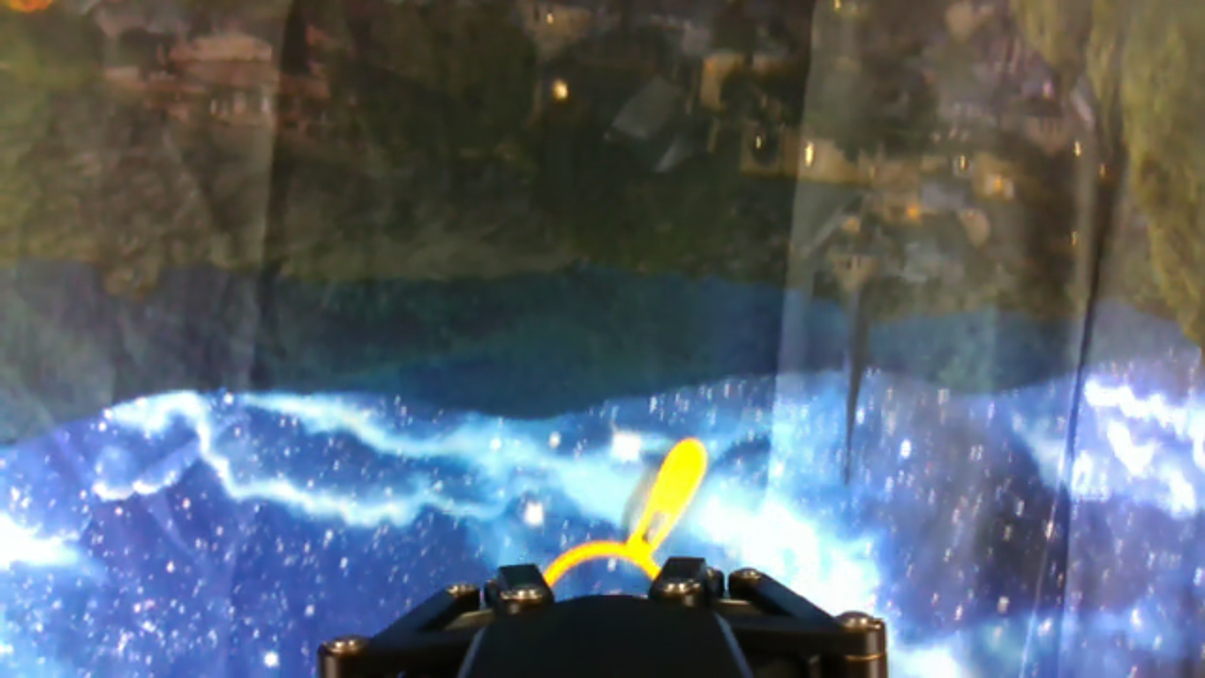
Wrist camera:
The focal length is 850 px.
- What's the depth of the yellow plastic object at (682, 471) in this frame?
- Around 35.9 centimetres.
